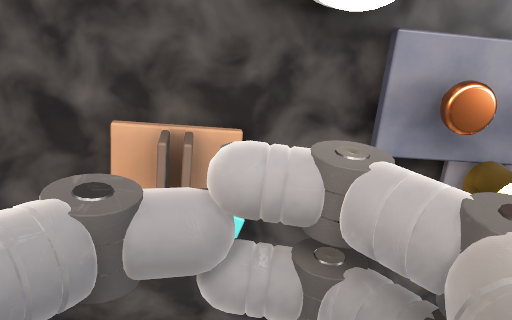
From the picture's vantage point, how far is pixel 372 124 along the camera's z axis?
0.352 metres

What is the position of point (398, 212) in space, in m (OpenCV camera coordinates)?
(0.030, 0.011, 0.103)

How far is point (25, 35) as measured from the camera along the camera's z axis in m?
0.308

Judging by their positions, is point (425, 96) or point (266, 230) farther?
point (266, 230)

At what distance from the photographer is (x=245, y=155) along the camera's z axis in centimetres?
11.9

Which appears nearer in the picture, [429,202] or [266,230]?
[429,202]

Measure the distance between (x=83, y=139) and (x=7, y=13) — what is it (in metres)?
0.091

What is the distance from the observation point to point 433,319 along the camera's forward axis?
11.0 centimetres

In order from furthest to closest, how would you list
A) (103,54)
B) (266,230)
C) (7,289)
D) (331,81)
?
(266,230)
(331,81)
(103,54)
(7,289)

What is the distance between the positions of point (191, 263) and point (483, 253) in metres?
0.067

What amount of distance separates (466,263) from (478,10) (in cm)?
29.7

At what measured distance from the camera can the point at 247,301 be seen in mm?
129

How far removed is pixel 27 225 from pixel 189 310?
0.311 meters

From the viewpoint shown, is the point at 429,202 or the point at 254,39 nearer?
the point at 429,202

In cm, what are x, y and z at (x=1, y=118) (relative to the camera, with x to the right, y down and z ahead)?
(-17.1, -2.8, 32.5)

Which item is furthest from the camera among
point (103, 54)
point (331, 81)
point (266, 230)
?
point (266, 230)

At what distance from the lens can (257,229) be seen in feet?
1.222

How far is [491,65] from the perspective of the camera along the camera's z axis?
333mm

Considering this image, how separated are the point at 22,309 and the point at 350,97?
0.282 m

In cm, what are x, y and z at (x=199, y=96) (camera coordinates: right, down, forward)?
(-3.9, -4.4, 33.3)

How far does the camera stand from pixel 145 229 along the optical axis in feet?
0.378

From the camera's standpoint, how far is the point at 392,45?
32.6cm

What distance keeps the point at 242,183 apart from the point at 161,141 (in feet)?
0.644
